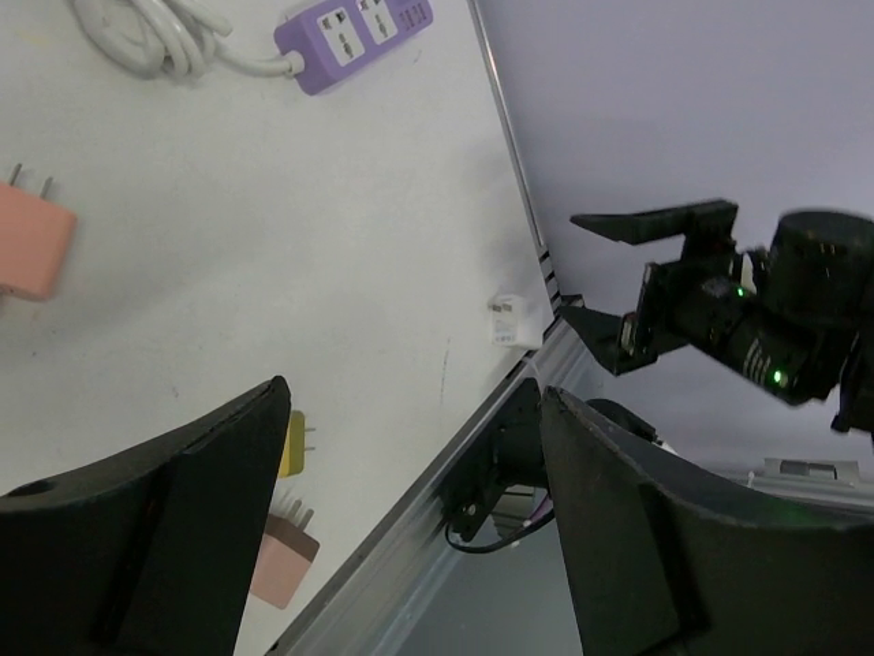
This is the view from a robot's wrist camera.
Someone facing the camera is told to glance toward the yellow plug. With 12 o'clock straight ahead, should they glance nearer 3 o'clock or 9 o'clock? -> 3 o'clock
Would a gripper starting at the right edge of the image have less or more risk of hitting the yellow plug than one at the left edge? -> Less
